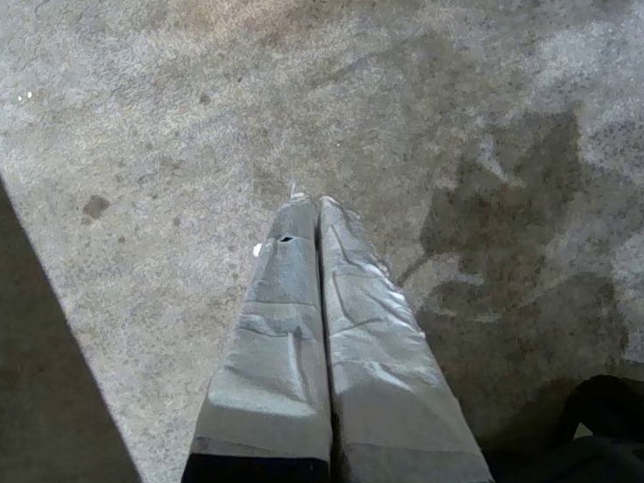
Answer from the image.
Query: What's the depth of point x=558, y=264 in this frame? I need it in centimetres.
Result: Around 55.4 cm
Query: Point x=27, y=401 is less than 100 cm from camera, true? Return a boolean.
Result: True
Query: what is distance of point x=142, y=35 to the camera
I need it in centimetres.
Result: Around 48.2 cm
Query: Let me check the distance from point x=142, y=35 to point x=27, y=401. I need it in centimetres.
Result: Around 36.2 cm
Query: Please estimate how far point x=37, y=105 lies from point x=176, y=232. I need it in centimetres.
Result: Around 16.7 cm
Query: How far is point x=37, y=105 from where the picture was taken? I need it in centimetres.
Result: Around 48.0 cm
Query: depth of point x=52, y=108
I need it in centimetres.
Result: Around 48.2 cm
